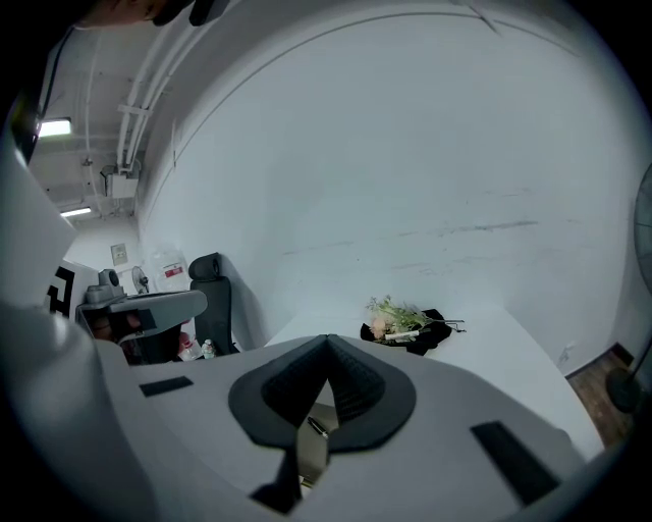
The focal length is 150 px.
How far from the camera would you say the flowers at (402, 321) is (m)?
~0.439 m
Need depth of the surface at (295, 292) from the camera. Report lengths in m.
~0.703 m
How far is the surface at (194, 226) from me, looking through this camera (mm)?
~994 mm
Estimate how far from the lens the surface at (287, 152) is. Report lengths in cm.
~57.4 cm
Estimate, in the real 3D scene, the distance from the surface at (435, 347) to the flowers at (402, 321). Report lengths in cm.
~12.5 cm
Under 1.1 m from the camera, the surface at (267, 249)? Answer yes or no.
Yes
